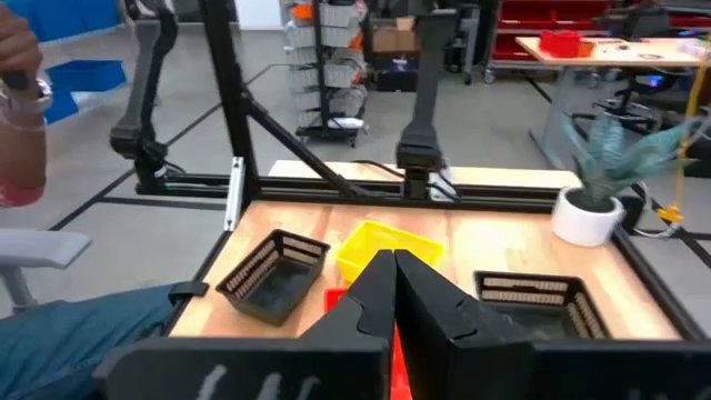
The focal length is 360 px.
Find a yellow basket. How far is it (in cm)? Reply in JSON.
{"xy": [373, 238], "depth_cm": 63.2}
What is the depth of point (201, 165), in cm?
262.7
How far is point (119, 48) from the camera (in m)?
3.900
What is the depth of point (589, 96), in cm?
350.0
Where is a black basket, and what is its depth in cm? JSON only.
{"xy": [264, 287], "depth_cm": 58.5}
